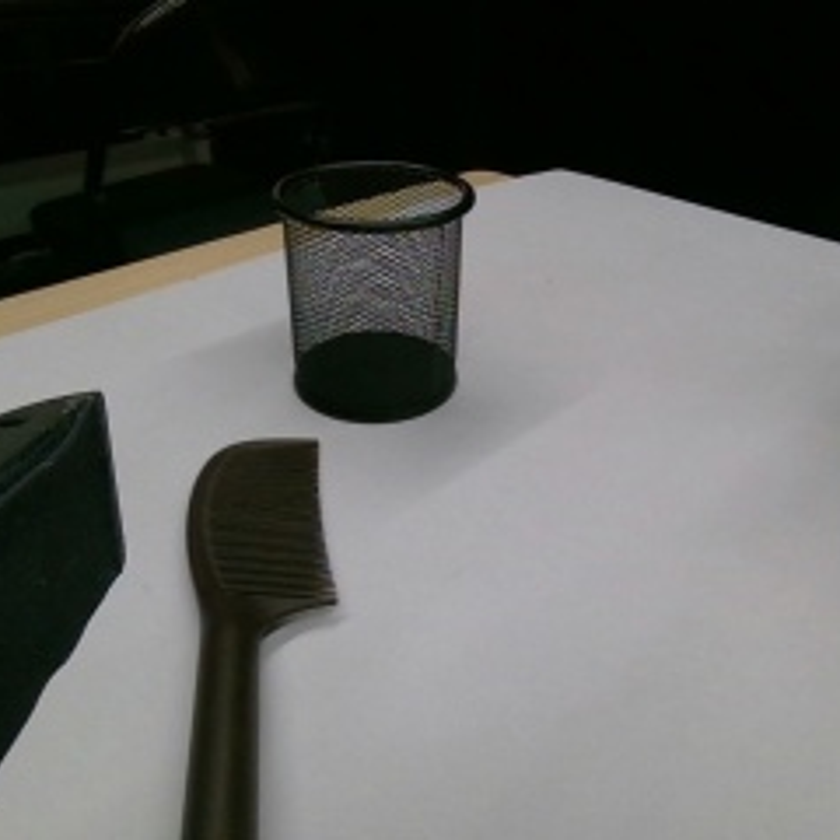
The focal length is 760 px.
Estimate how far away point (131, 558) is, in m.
0.283
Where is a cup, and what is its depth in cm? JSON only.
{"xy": [390, 358], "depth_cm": 34.6}
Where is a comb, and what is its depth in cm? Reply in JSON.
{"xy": [253, 526], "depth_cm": 29.1}
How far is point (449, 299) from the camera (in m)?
0.349
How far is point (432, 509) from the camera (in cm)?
31.1
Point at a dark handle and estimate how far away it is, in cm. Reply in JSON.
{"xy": [222, 733], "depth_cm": 20.6}
